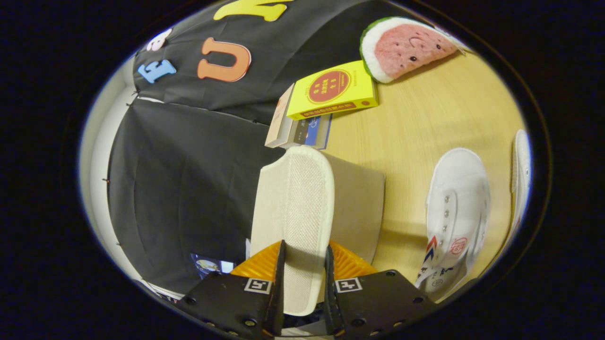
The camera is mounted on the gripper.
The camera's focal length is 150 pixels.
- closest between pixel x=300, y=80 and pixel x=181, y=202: pixel x=300, y=80
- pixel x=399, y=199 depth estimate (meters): 0.210
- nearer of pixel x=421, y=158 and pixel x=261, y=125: pixel x=421, y=158
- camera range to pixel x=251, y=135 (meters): 0.927
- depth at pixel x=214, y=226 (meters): 0.834
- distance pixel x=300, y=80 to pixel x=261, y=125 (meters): 0.594
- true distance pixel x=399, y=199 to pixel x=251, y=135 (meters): 0.943
